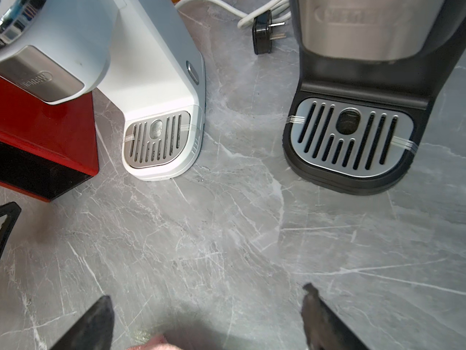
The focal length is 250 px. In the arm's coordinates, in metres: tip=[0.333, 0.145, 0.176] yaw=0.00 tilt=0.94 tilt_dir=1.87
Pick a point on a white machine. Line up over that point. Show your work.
White machine: pixel (71, 24)
Going straight down, the gripper lands at: (273, 296)
Offset right in the image ≈ -0.097 m
Offset up in the image ≈ 0.165 m
Image right, in the arm's axes = (cos(yaw), sin(yaw)) = (cos(0.00), sin(0.00)) = (1.000, 0.000)
Image up, in the arm's axes = (-sin(yaw), cos(yaw)) = (0.000, 1.000)
Move = offset right × image right + offset up × image up = -0.097 × (1.000, 0.000) + 0.165 × (0.000, 1.000) = (-0.097, 0.165) m
Target = tip + move = (0.333, 0.145) + (-0.097, 0.165) = (0.236, 0.310) m
Length of the move = √((-0.097)² + 0.165²) = 0.191 m
Lined up before moving (within 0.02 m)? 0.191 ≥ 0.02, so no
